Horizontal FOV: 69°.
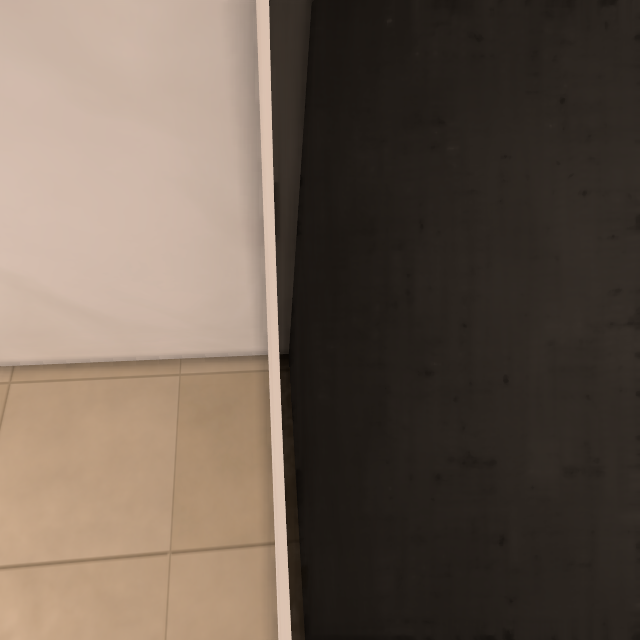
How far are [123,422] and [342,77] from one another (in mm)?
1149

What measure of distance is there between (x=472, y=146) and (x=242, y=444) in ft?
3.950

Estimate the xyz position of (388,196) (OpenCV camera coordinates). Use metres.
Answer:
(0.033, -0.060, 0.226)

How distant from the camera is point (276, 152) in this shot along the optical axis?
0.693m

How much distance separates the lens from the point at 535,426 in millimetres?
108

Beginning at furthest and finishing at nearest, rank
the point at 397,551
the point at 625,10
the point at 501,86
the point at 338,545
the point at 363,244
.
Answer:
1. the point at 338,545
2. the point at 363,244
3. the point at 397,551
4. the point at 501,86
5. the point at 625,10

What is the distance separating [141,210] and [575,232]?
78.9cm

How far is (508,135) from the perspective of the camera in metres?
0.115

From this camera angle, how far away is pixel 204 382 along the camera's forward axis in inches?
51.85

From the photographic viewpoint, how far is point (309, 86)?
0.560 metres

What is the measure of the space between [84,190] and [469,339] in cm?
74.7

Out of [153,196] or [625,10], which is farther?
[153,196]

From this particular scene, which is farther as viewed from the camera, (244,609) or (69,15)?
(244,609)

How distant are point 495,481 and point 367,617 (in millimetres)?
246

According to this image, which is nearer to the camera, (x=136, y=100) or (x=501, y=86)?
(x=501, y=86)

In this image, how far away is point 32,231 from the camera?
0.804 metres

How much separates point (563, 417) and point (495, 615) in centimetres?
7.1

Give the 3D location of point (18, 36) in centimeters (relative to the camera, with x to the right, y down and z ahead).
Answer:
(-33.2, -31.2, 51.5)

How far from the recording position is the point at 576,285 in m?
0.092

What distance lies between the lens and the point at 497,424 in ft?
0.412

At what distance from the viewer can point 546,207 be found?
0.100 metres

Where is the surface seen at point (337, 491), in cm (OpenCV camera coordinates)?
(1.7, 16.2, 44.2)

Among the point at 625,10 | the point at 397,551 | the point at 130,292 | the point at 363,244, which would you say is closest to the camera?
the point at 625,10
